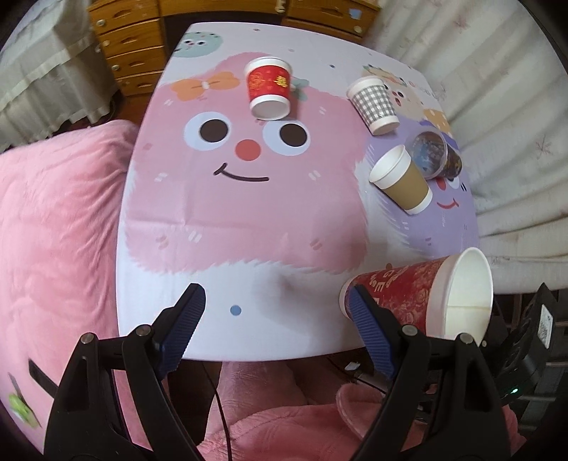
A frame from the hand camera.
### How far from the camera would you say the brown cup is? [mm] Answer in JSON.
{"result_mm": 267}

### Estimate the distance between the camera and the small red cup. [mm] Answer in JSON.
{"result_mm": 259}

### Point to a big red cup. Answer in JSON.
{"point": [401, 301]}

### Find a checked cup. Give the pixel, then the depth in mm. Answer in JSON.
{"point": [377, 103], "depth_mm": 296}

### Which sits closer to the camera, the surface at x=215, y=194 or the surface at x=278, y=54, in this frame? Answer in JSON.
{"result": "surface at x=215, y=194"}

